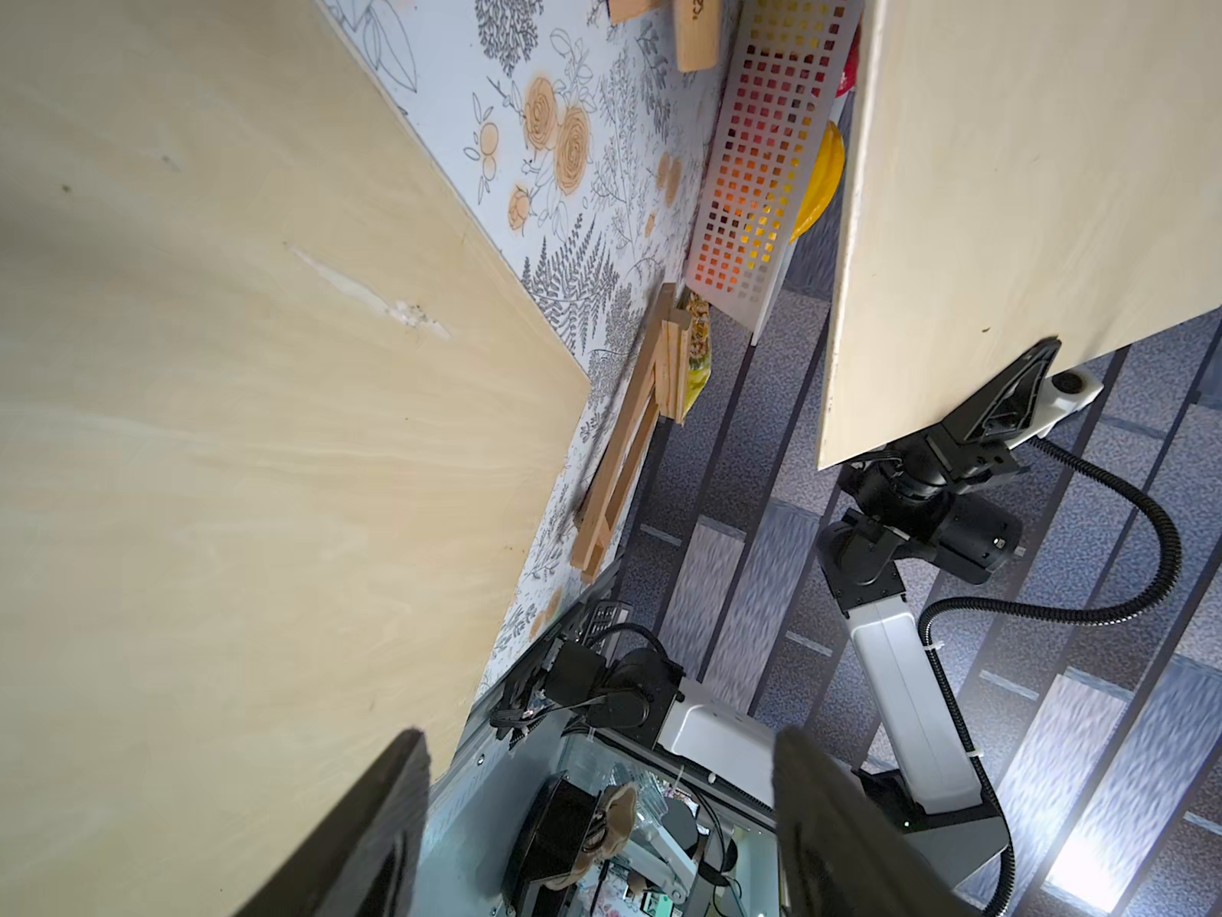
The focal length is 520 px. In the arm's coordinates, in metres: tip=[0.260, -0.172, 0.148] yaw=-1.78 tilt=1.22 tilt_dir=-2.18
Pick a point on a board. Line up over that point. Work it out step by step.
Board: at (223, 391)
Spot straight below the gripper: (139, 538)
Offset right in the image ≈ 0.034 m
Offset up in the image ≈ 0.016 m
Image right, in the arm's axes = (cos(yaw), sin(yaw)) = (cos(-1.78), sin(-1.78)) = (-0.208, -0.978)
Image up, in the arm's axes = (-sin(yaw), cos(yaw)) = (0.978, -0.208)
Move = offset right · image right + offset up · image up = 0.034 · (-0.208, -0.978) + 0.016 · (0.978, -0.208) = (0.009, -0.037) m
New position = tip + move = (0.260, -0.172) + (0.009, -0.037) = (0.269, -0.209) m
Length of the move = √(0.009² + (-0.037)²) = 0.038 m
Lined up before moving (within 0.02 m)? 0.038 ≥ 0.02, so no
